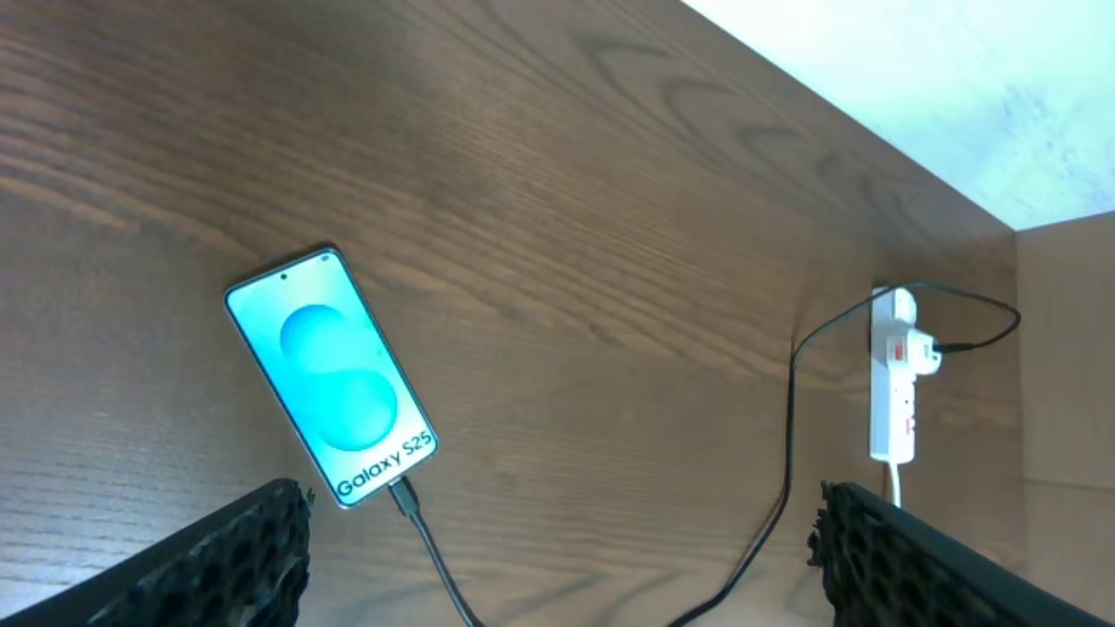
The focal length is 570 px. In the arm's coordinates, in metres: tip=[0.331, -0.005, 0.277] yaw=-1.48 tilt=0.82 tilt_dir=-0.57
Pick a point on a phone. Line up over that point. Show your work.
Phone: pixel (304, 319)
Going straight down, the gripper lands at: (293, 433)
Offset right in the image ~ 0.000 m
Offset up in the image ~ 0.065 m
Image right, in the arm's axes = (cos(yaw), sin(yaw)) = (cos(-1.48), sin(-1.48)) = (0.091, -0.996)
Image up, in the arm's axes = (-sin(yaw), cos(yaw)) = (0.996, 0.091)
Move = offset right * image right + offset up * image up = 0.000 * (0.091, -0.996) + 0.065 * (0.996, 0.091) = (0.065, 0.006) m
New position = tip + move = (0.331, -0.005) + (0.065, 0.006) = (0.396, 0.001) m
Distance to move = sqrt(0.065**2 + 0.006**2) = 0.065 m
Lined up already (within 0.02 m)? 0.065 >= 0.02, so no
